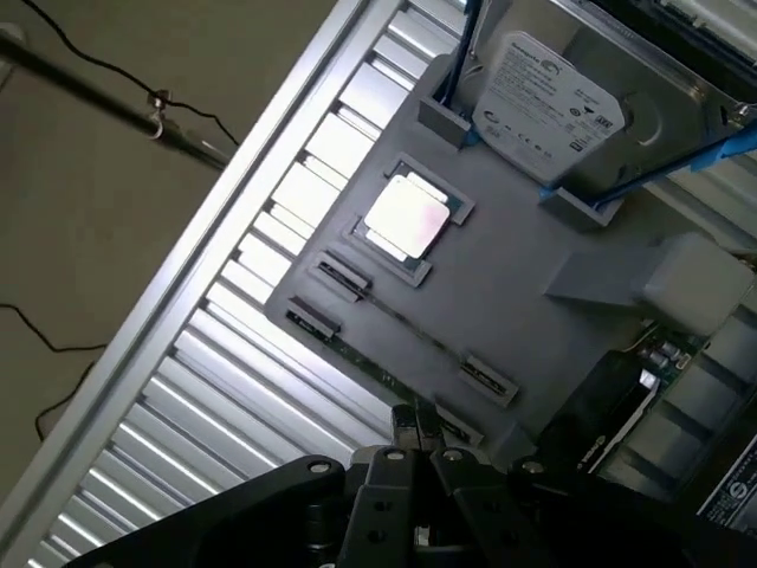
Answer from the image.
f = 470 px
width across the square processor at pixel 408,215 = 4 cm
